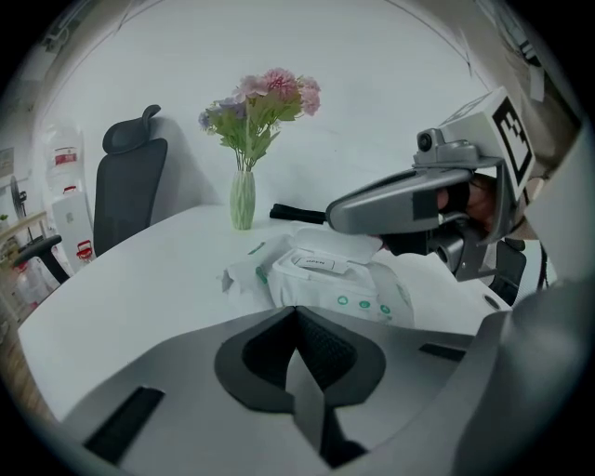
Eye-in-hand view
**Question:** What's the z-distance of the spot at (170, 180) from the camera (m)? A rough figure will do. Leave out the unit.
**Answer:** 0.43

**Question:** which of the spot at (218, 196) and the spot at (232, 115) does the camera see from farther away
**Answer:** spot at (218, 196)

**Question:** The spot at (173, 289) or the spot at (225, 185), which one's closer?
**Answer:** spot at (173, 289)

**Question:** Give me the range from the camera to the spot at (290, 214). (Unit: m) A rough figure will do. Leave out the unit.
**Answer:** 0.44

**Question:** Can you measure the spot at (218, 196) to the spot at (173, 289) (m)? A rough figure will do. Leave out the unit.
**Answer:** 0.45

